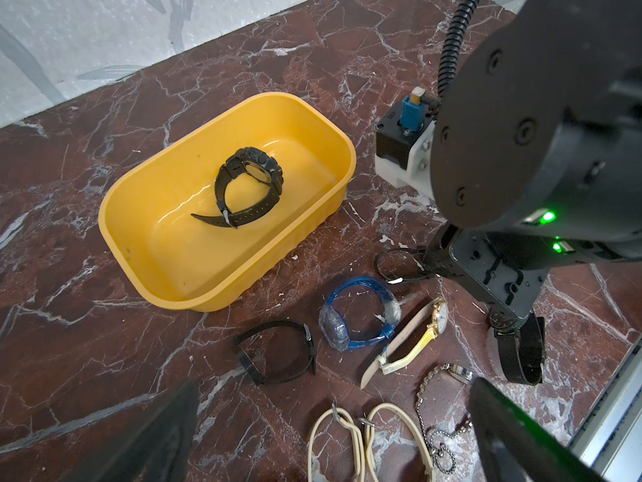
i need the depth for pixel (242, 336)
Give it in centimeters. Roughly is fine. It's roughly 27cm from the lens.
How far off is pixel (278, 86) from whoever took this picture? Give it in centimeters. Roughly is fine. Maybe 44cm.
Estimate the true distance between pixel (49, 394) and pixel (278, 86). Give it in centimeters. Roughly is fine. ~44cm
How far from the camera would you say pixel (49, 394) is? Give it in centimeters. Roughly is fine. That's 26cm.
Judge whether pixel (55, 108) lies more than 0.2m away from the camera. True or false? True
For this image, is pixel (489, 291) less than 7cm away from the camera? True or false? False
